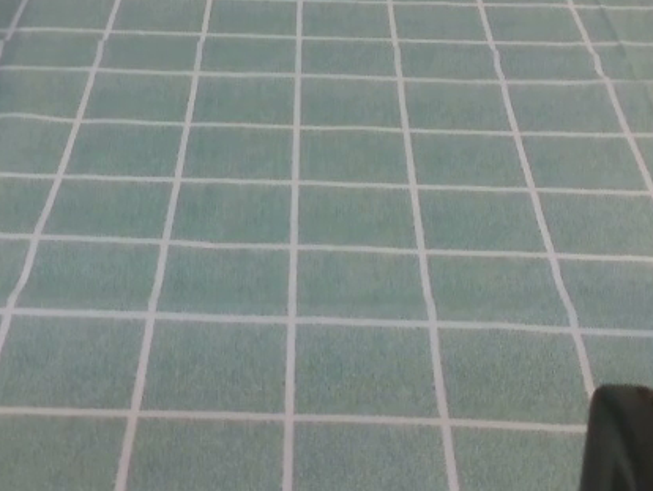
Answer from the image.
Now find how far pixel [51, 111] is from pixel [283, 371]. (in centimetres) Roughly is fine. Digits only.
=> 17
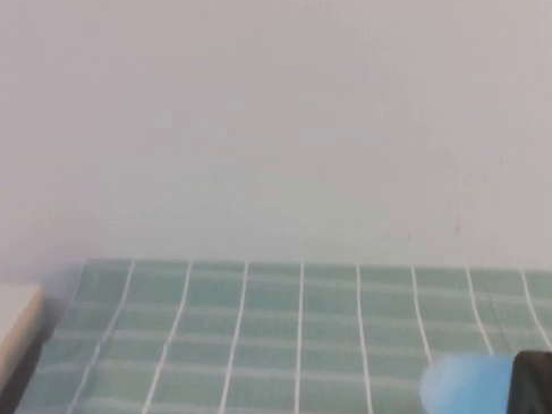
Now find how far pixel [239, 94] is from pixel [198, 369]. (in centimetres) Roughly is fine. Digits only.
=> 20
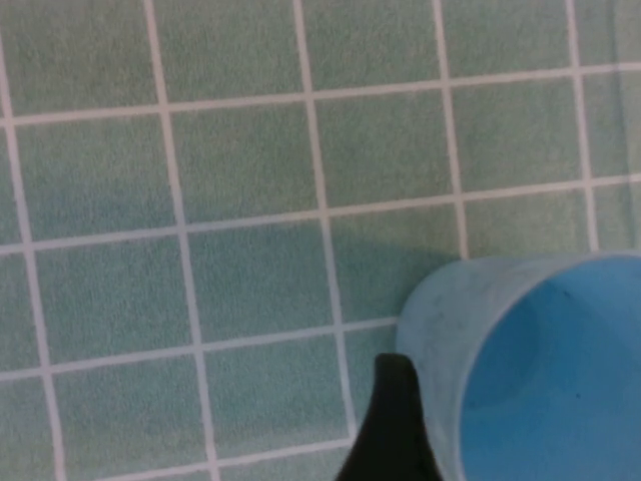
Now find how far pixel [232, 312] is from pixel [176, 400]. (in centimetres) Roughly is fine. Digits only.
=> 3
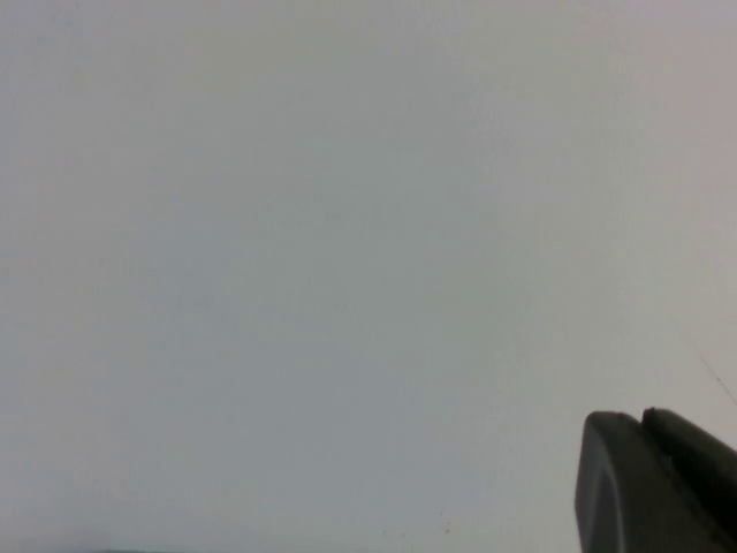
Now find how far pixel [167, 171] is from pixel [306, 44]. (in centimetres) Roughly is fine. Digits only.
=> 15
